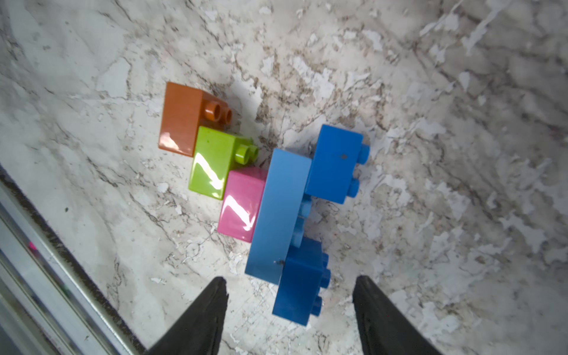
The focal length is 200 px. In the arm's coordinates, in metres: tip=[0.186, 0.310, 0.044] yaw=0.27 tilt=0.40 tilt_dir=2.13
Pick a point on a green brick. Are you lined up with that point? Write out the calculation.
Green brick: pixel (212, 163)
Going straight down, the gripper lands at: (287, 287)
Offset right in the picture ≈ -0.040 m
Offset up in the picture ≈ 0.056 m
Picture right, in the arm's axes = (cos(yaw), sin(yaw)) = (cos(0.27), sin(0.27)) = (0.964, 0.267)
Picture up, in the arm's axes = (-sin(yaw), cos(yaw)) = (-0.267, 0.964)
Move = offset right * picture right + offset up * picture up = -0.040 * (0.964, 0.267) + 0.056 * (-0.267, 0.964) = (-0.054, 0.043) m
Goal = tip + move = (0.186, 0.310) + (-0.054, 0.043) = (0.132, 0.353) m
Distance to move = sqrt((-0.054)^2 + 0.043^2) = 0.069 m
Lined up (within 0.02 m)? 0.069 >= 0.02, so no
